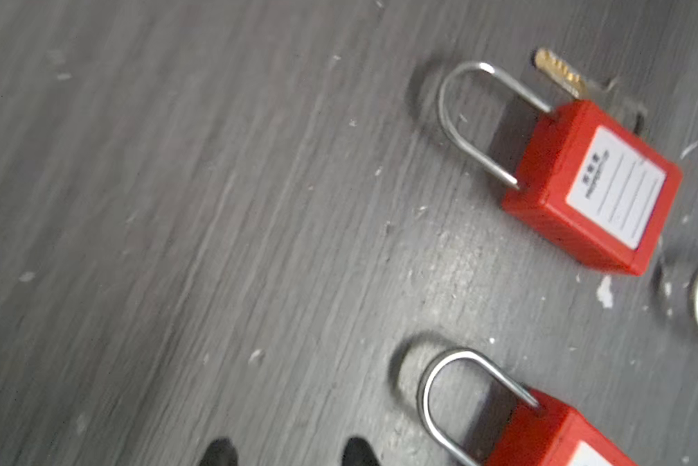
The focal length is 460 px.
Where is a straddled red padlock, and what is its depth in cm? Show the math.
Location: (593, 188)
Edges: (442, 81), (660, 233)
Apparent size = √((660 - 442)² + (233 - 81)²) = 266 px
Real size ≈ 8.6 cm
Distance from the camera = focal length · real size / apparent size = 460 · 8.6 / 266 = 14.9 cm
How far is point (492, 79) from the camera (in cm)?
16.8
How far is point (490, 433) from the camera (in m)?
0.163
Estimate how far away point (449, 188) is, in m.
0.163
